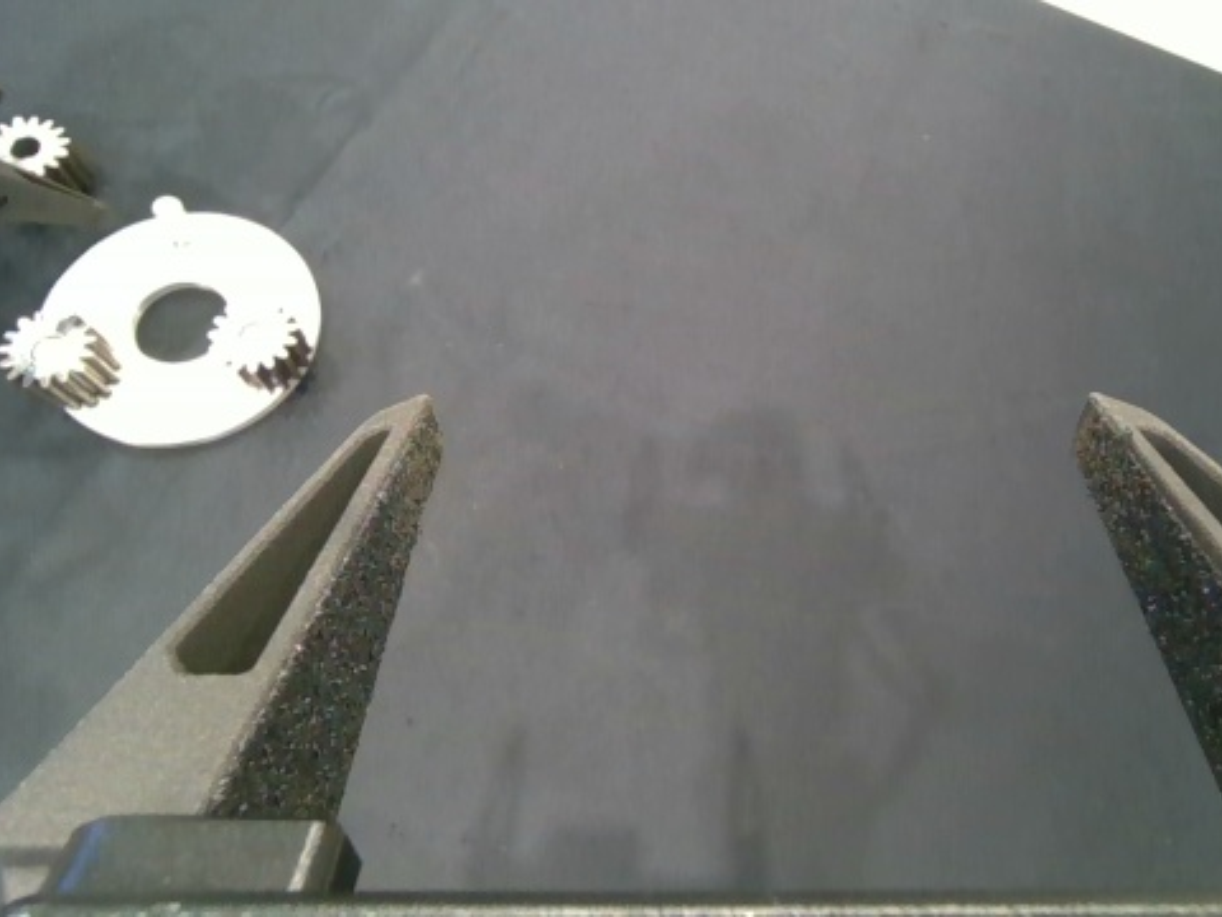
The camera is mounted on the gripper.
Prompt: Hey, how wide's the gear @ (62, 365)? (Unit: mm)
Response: About 52 mm.

